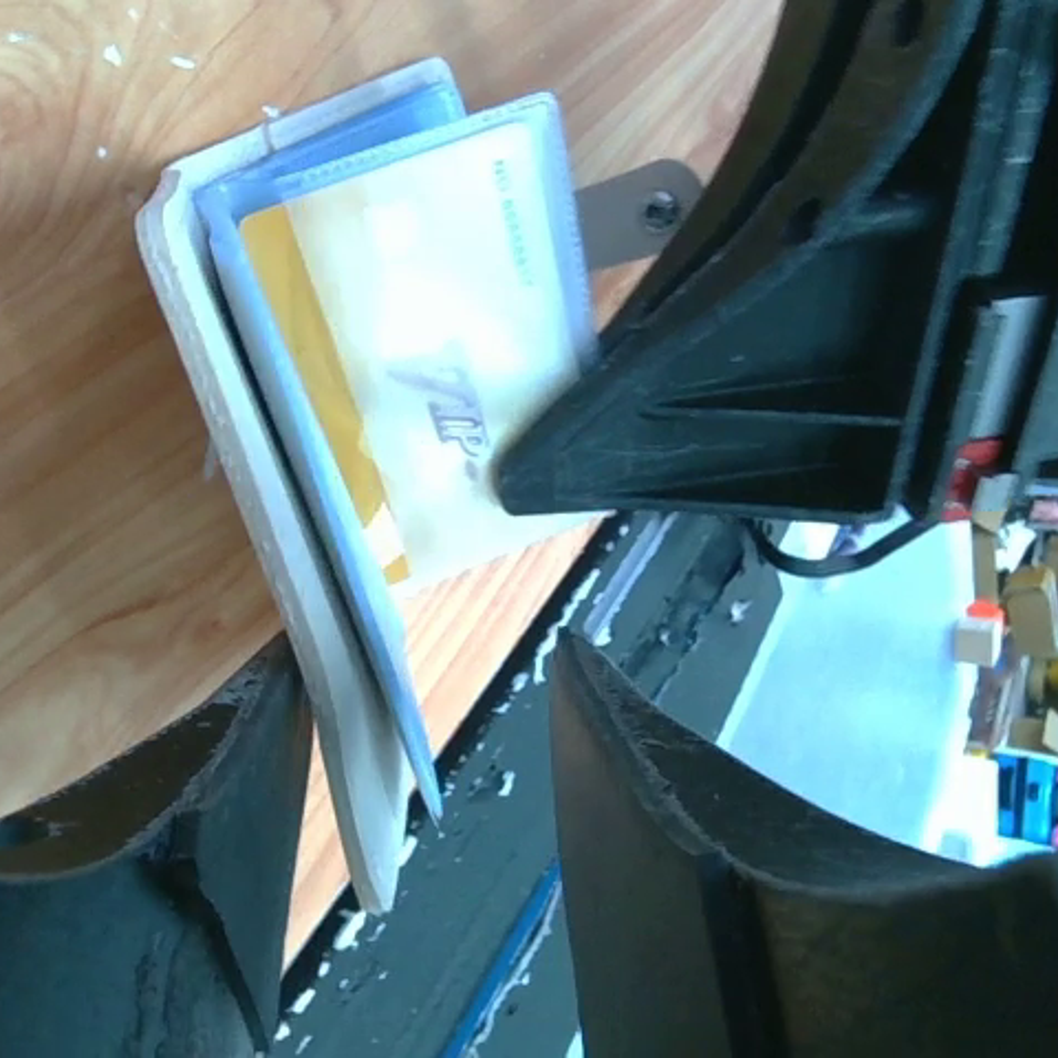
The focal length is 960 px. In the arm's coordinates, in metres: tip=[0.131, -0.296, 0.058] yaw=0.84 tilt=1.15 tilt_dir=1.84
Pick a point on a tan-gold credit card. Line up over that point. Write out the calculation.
Tan-gold credit card: at (408, 258)
Where the gripper would land: (227, 624)
Error right in the image ≈ 0.010 m
Error up in the image ≈ 0.065 m
Image right, in the arm's axes = (cos(yaw), sin(yaw)) = (cos(0.84), sin(0.84)) = (0.667, 0.745)
Image up, in the arm's axes = (-sin(yaw), cos(yaw)) = (-0.745, 0.667)
Move = error right × image right + error up × image up = 0.010 × (0.667, 0.745) + 0.065 × (-0.745, 0.667) = (-0.042, 0.051) m
Goal = tip + move = (0.131, -0.296) + (-0.042, 0.051) = (0.089, -0.245) m
Length of the move = √((-0.042)² + 0.051²) = 0.066 m
Lined up before the move (within 0.02 m)? 0.066 ≥ 0.02, so no
